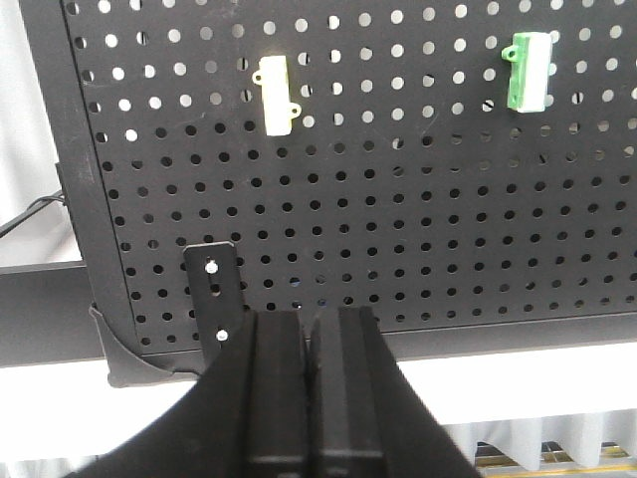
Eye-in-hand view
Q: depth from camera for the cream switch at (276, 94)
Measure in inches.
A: Around 9.5 inches.
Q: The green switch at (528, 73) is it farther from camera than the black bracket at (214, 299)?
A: No
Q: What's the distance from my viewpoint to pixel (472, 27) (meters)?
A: Its depth is about 0.252 meters.
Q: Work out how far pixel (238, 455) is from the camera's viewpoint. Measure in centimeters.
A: About 6.5 centimeters from the camera.
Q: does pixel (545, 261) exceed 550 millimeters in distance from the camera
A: No
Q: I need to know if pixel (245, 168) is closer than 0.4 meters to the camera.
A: Yes
